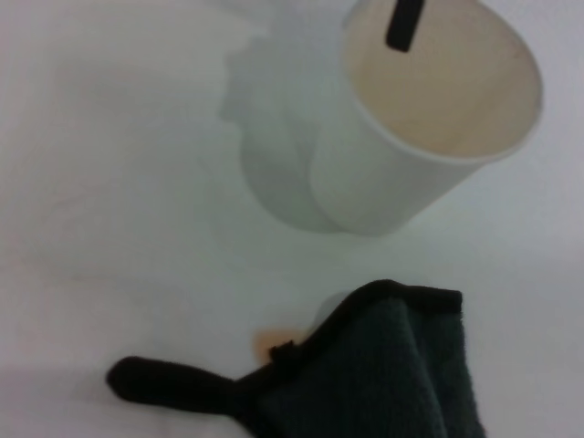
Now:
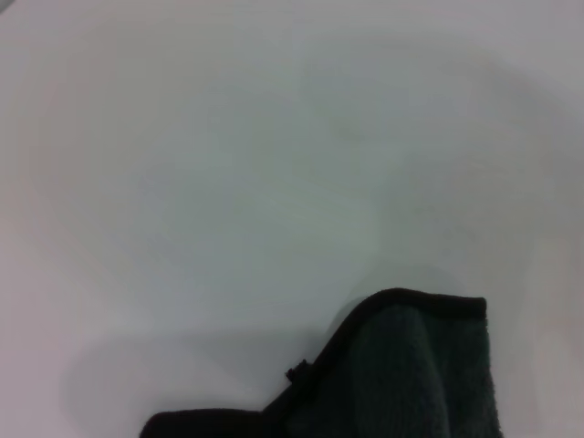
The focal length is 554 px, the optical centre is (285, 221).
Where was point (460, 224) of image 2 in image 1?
[64, 266]
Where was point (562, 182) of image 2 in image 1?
[177, 185]
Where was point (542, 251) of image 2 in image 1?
[164, 271]
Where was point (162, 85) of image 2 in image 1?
out of view
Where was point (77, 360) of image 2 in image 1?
out of view
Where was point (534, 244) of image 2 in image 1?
[154, 265]
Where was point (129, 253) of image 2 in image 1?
out of view
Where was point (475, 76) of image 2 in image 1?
[63, 80]
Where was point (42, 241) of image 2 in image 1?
out of view
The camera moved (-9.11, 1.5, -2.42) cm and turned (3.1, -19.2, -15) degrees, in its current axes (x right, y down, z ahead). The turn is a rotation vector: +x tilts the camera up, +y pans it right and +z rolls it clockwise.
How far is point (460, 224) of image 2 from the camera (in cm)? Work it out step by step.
In image 1: (64, 266)
Lens distortion: small
With the camera's turn undone = (64, 266) rotated by (-3.1, 19.2, 15) degrees = (251, 260)
Parallax in x = 251 - 460 = -209 px
Pixels from centre = 251 - 285 = -34 px
Depth = (focal length * move right - pixels from centre * move ahead) / parallax = (554 * (-9.11) - (-34) * (-2.42)) / (-209) = (-5046.94 - 82.28) / (-209) = -5129.22 / (-209) = 24.5 cm
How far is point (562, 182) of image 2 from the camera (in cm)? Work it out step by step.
In image 1: (177, 185)
Lens distortion: small
With the camera's turn undone = (177, 185) rotated by (-3.1, 19.2, 15) degrees = (371, 213)
Parallax in x = 371 - 562 = -191 px
Pixels from centre = 371 - 285 = 86 px
Depth = (focal length * move right - pixels from centre * move ahead) / parallax = (554 * (-9.11) - 86 * (-2.42)) / (-191) = (-5046.94 - (-208.12)) / (-191) = -4838.82 / (-191) = 25.3 cm
